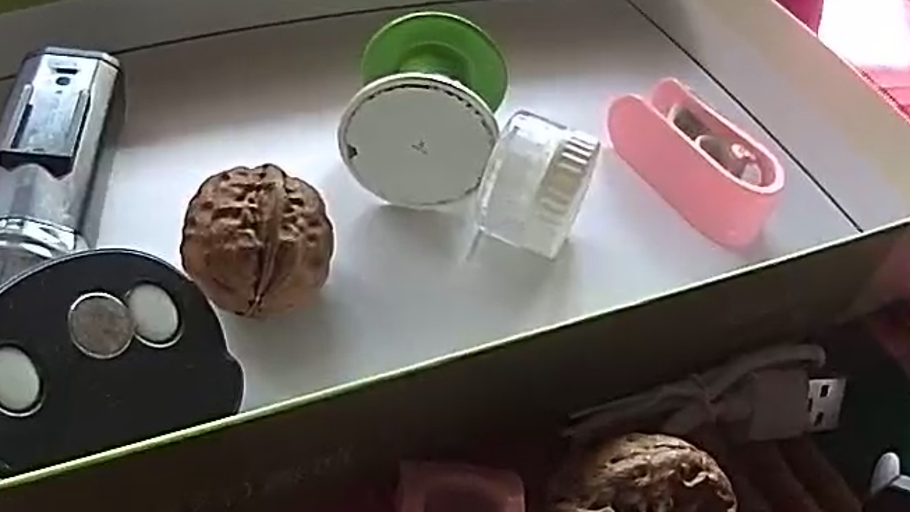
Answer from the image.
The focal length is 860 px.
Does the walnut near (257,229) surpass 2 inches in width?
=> No
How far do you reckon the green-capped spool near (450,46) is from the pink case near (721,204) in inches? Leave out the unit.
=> 2.8
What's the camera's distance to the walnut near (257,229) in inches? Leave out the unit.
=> 5.7
